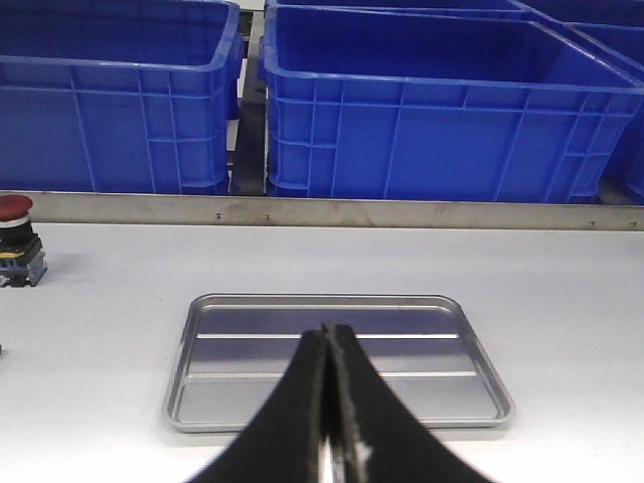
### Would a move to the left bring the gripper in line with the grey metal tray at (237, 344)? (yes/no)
yes

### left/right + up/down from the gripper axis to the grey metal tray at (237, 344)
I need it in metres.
It's 0.069 meters left and 0.151 meters down.

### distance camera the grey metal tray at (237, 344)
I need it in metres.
Estimated at 0.392 meters.

